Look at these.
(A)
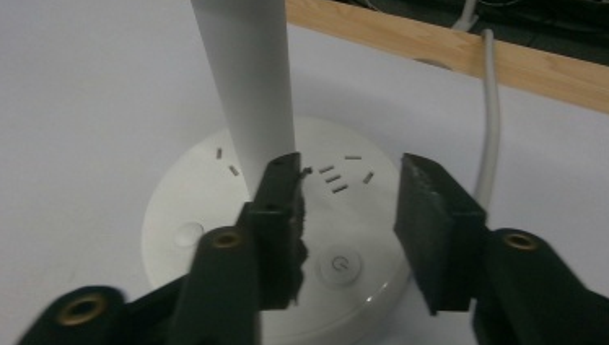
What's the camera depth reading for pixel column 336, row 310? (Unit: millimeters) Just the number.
125
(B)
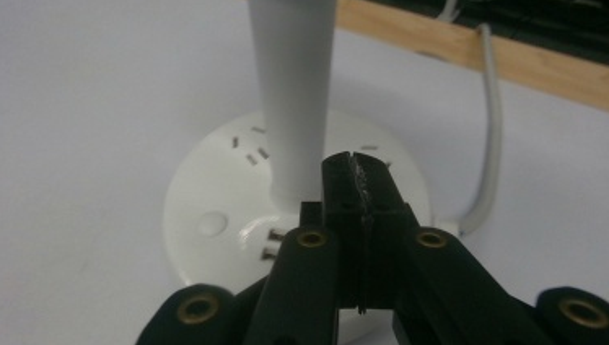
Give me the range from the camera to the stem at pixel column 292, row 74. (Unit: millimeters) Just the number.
99
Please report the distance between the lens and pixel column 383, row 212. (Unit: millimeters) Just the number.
78
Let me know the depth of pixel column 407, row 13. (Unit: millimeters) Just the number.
352
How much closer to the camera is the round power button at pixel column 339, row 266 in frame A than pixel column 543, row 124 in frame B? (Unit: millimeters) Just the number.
93
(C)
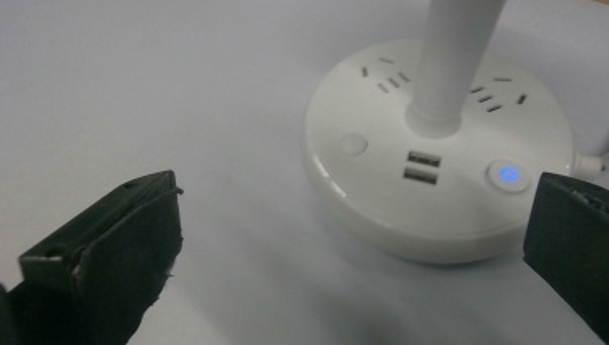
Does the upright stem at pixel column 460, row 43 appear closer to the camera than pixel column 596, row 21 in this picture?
yes
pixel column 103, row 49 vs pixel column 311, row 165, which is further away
pixel column 103, row 49
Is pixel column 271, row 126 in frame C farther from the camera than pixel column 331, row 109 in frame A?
no
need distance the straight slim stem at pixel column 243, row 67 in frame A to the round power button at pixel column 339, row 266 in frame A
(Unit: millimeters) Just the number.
80
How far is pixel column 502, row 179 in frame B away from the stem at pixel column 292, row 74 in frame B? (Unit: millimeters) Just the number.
156
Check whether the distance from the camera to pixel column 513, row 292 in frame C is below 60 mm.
no
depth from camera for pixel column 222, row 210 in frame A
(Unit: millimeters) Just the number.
155
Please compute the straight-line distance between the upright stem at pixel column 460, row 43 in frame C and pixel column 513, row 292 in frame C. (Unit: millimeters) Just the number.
103
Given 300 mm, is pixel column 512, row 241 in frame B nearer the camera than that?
yes
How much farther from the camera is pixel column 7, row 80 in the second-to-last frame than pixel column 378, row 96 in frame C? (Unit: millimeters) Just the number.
84
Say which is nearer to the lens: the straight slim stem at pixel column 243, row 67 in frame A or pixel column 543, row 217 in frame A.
straight slim stem at pixel column 243, row 67 in frame A
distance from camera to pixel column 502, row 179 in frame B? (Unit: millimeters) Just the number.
198
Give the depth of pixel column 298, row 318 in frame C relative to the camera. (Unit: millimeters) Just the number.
147
